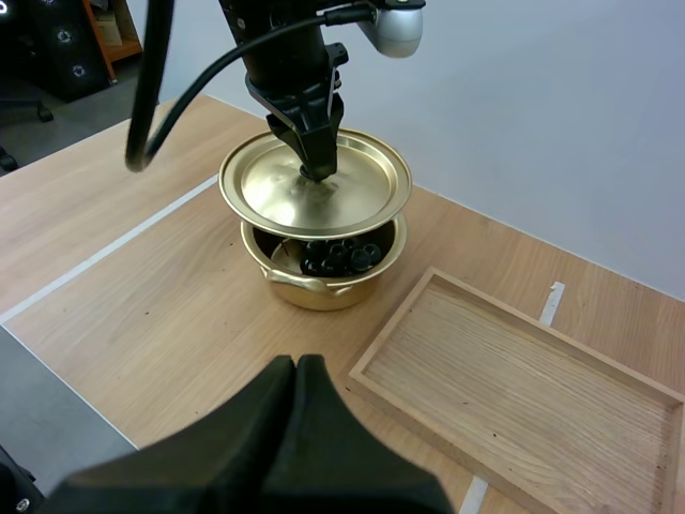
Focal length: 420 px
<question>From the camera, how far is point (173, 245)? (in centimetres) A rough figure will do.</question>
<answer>48 cm</answer>
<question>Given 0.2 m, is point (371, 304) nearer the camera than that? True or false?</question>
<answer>False</answer>
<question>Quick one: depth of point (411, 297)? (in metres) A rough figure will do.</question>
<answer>0.42 m</answer>
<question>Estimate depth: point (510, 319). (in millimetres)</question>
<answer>418 mm</answer>
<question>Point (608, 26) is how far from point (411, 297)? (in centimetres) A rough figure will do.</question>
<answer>30 cm</answer>
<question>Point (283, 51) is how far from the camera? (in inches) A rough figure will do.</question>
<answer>10 in</answer>
